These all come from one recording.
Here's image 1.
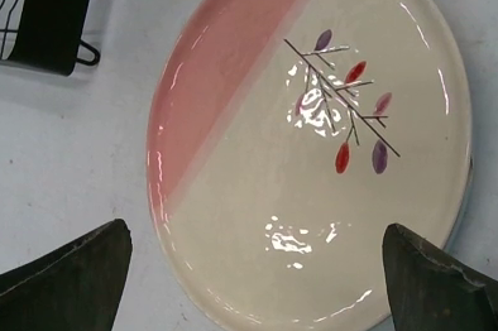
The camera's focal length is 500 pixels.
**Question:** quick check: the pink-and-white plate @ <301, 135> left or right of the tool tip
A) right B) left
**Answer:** A

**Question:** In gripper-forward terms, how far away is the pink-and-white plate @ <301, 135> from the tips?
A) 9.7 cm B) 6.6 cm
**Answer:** A

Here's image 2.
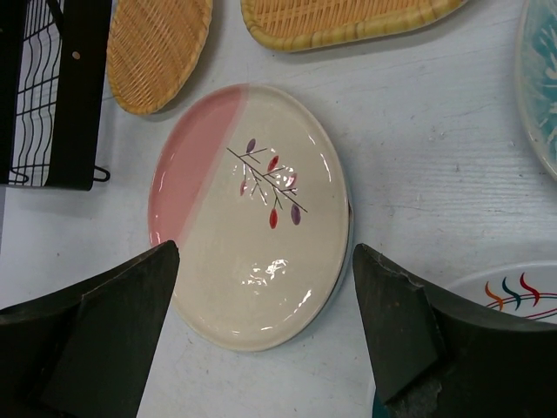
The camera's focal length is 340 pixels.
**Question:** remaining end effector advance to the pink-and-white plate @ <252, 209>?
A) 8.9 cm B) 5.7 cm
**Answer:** A

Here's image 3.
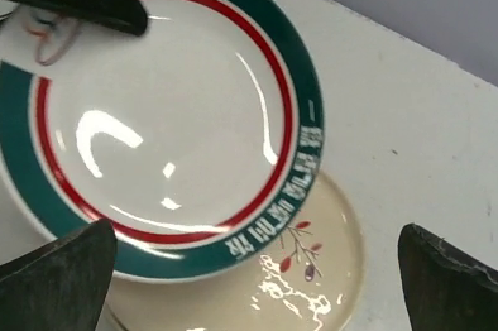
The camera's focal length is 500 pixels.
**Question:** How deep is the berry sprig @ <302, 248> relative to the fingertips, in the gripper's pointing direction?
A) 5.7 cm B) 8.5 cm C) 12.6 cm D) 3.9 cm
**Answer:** C

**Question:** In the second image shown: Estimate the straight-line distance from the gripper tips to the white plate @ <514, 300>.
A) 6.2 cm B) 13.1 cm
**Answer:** B

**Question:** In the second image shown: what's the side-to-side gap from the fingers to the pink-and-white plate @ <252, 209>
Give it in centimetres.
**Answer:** 1.5 cm to the left

